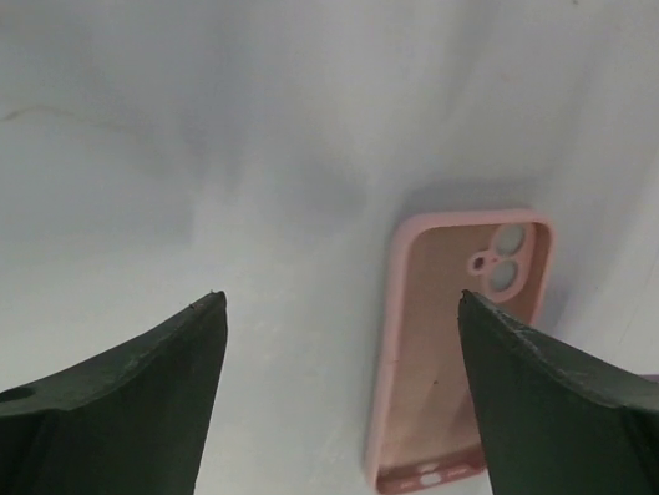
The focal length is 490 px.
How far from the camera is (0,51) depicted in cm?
13.2

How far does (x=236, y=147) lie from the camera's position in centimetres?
16.0

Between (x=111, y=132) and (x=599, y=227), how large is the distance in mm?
205

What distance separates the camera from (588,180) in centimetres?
20.6

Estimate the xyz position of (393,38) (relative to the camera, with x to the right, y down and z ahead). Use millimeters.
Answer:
(21, -69, 159)

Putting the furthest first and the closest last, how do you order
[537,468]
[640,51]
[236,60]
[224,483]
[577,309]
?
[577,309] → [224,483] → [640,51] → [236,60] → [537,468]

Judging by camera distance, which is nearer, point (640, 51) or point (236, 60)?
point (236, 60)

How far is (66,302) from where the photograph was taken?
0.165m

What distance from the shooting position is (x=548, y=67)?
0.179 m

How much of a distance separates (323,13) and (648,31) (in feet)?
0.441

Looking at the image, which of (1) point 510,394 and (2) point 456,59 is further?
(2) point 456,59

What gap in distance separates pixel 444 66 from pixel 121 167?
0.112 meters

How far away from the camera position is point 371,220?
7.35 inches

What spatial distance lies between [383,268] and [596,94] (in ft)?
0.364

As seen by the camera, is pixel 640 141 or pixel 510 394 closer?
pixel 510 394

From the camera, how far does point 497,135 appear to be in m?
0.185

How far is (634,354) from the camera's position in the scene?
265mm

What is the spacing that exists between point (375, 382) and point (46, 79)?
0.170 meters

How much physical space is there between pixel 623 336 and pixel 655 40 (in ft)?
0.491

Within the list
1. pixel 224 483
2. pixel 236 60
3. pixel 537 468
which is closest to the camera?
pixel 537 468

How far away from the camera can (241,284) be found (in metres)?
0.182

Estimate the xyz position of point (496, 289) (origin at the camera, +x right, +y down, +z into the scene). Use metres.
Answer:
(0.076, 0.019, 0.218)

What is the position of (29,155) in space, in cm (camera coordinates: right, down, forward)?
(-8.8, -2.7, 14.4)
